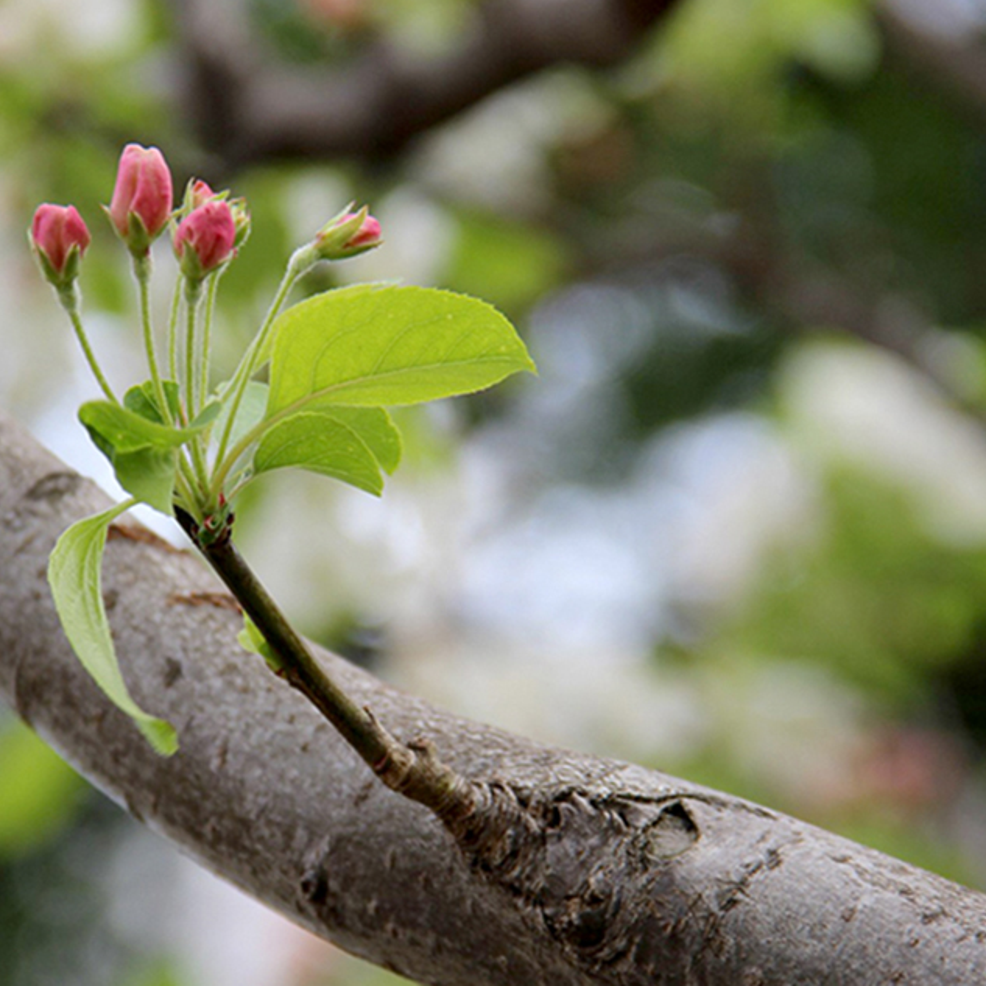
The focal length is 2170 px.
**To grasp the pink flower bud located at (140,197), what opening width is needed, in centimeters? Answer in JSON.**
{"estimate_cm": 0.8}

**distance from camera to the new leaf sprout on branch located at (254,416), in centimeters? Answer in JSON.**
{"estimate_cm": 28.6}

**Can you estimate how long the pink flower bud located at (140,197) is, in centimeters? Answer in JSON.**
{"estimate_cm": 1.4}

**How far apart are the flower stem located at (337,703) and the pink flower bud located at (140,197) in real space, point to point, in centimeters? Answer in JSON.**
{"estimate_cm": 7.2}

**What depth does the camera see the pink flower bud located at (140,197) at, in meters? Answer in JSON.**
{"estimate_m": 0.284}

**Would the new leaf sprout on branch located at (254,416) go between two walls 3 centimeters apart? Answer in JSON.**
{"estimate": false}

